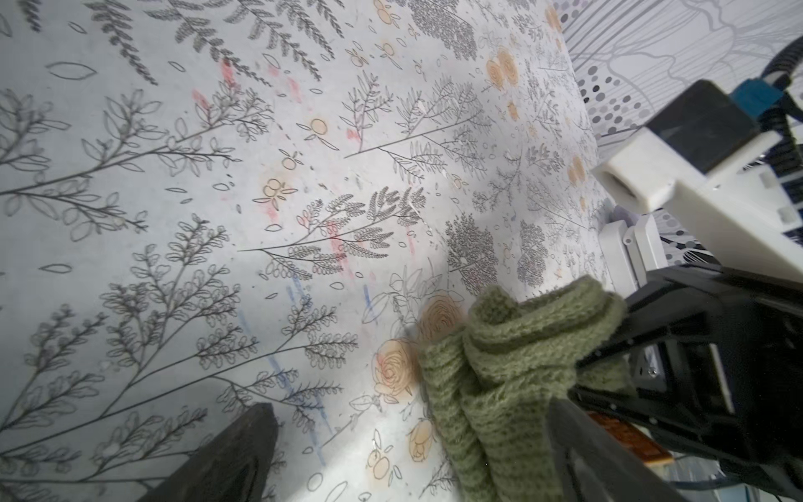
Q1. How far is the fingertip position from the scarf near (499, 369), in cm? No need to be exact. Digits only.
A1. 5

